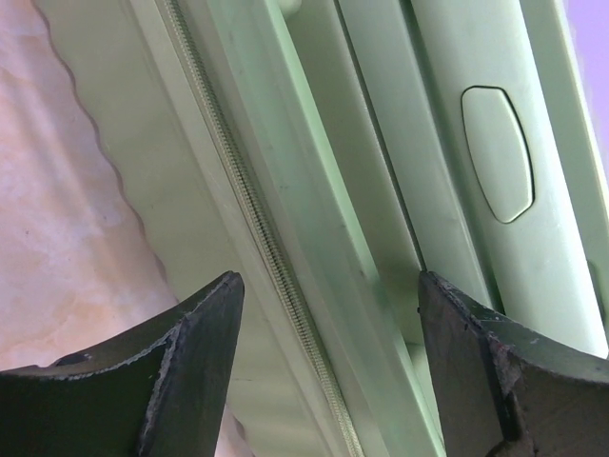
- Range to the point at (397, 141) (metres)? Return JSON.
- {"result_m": 0.139}
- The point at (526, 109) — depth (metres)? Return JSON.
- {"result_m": 0.116}
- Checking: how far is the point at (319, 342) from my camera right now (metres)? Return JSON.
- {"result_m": 0.159}
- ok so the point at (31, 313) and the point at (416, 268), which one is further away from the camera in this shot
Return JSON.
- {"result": "point at (31, 313)"}
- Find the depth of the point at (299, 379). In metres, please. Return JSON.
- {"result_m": 0.172}
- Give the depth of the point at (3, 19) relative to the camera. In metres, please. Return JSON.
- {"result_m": 0.240}
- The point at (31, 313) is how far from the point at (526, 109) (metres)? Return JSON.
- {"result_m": 0.245}
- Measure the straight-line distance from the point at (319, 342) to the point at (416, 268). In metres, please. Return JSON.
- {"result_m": 0.047}
